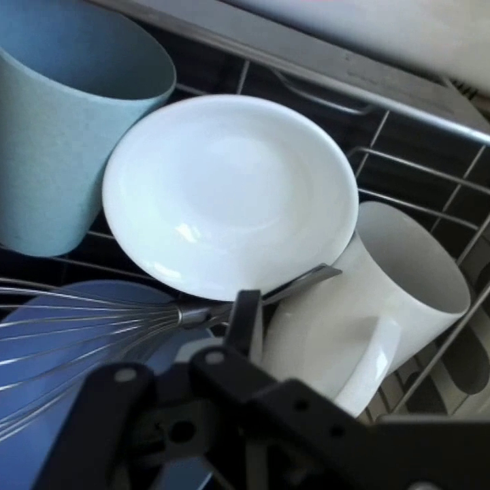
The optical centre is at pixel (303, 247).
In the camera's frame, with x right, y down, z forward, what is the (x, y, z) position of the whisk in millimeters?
[-151, 53, 327]
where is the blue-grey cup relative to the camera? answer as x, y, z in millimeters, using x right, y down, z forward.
[-126, -96, 275]
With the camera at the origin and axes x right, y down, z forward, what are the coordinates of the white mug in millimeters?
[26, 50, 299]
